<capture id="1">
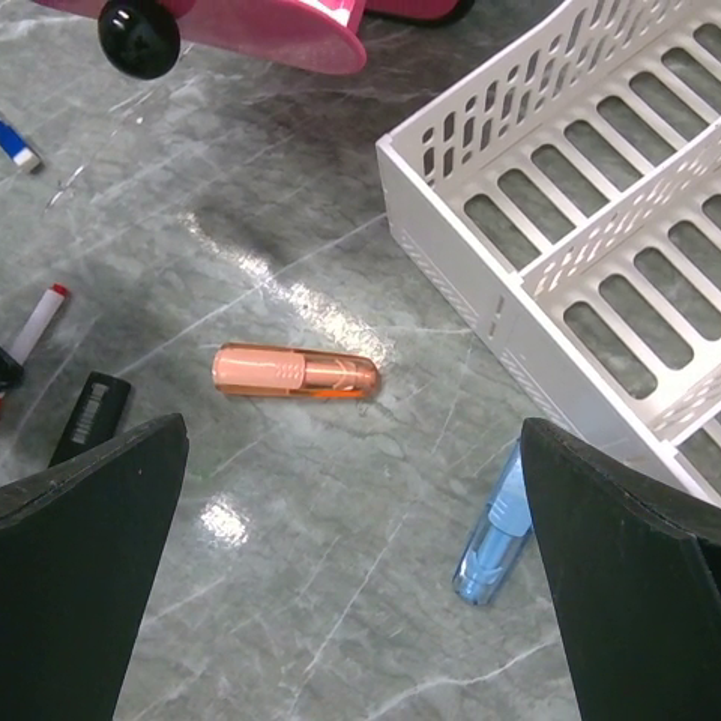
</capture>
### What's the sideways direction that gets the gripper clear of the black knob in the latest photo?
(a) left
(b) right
(b) right

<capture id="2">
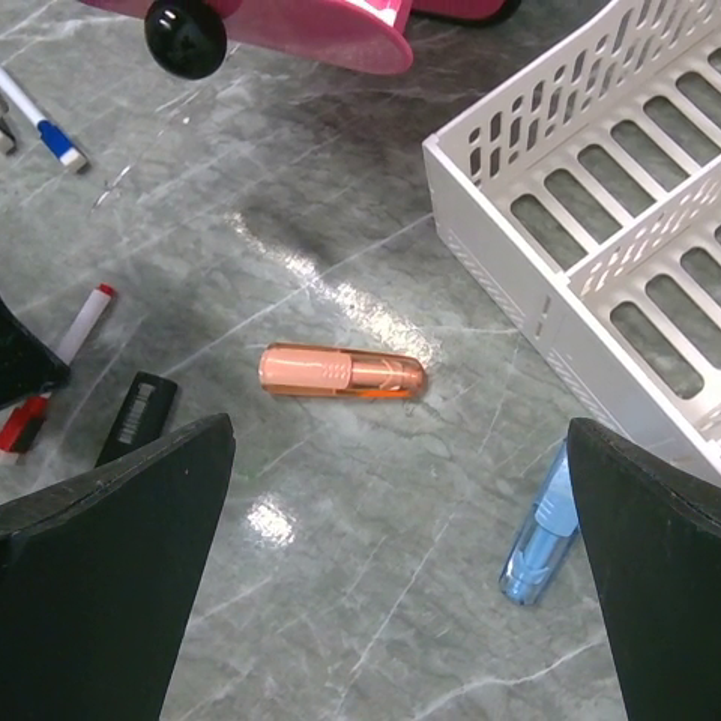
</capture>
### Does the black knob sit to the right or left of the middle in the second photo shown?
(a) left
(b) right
(a) left

